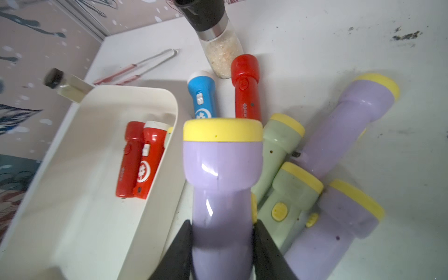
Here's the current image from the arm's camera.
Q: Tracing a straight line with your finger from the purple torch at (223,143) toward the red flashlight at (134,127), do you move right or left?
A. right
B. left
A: B. left
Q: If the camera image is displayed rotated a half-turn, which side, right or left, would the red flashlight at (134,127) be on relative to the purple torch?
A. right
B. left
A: A. right
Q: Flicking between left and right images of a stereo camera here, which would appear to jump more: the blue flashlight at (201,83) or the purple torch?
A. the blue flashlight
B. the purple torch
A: B. the purple torch
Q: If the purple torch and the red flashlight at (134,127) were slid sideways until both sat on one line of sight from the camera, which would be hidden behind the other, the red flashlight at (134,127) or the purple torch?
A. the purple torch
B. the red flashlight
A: B. the red flashlight
